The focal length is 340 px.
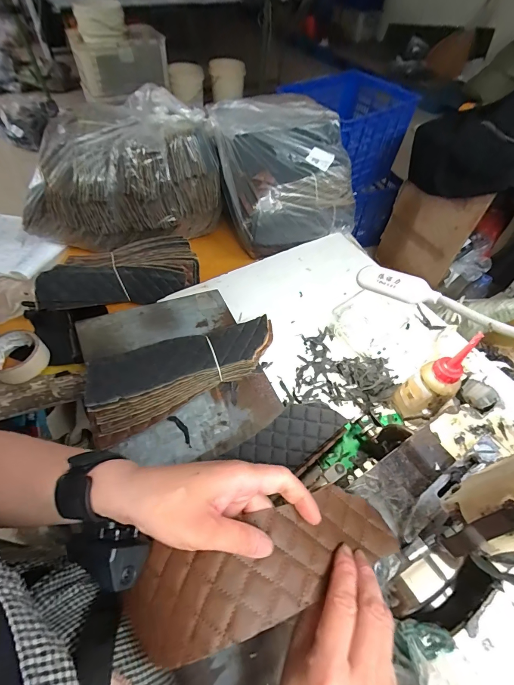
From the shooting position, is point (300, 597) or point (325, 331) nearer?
point (300, 597)

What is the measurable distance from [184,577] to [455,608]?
0.760 ft

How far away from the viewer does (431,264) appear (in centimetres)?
151.2

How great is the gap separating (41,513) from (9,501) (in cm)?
2.6

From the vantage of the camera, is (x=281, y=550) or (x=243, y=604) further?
(x=281, y=550)

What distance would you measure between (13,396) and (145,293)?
0.945 ft

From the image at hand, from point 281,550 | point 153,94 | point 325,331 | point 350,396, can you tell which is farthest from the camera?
point 153,94

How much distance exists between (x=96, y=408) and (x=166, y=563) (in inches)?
9.55

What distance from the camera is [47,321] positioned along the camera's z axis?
651 mm

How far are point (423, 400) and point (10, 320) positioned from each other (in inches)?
28.46

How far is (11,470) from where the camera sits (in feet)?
0.910

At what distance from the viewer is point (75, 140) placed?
0.648 m

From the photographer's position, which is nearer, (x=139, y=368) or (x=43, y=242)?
(x=139, y=368)

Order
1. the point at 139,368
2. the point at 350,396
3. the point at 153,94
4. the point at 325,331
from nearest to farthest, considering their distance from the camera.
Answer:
the point at 139,368 < the point at 350,396 < the point at 325,331 < the point at 153,94

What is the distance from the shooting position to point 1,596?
180mm

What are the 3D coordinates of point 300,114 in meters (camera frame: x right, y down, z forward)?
(0.093, -0.491, 0.725)

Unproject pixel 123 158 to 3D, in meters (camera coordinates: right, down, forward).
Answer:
(-0.242, -0.334, 0.610)

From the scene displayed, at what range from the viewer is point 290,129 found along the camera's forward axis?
0.705 metres

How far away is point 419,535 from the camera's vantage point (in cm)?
28.9

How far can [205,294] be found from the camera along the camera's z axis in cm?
62.6

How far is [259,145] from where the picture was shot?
2.305ft

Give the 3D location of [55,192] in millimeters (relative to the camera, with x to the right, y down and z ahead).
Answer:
(-390, -289, 650)

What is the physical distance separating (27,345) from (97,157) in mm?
366
